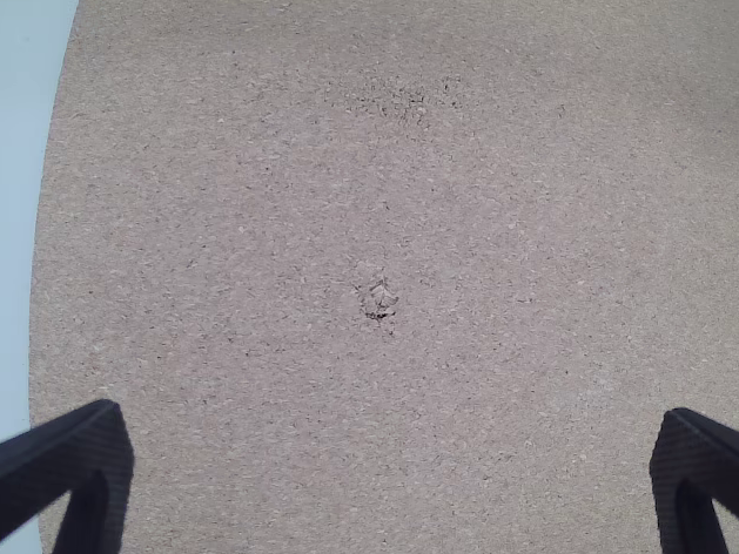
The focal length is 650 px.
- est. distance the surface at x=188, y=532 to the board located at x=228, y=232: 10.0 centimetres
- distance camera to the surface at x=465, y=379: 21.4 centimetres
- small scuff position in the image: x=380, y=298
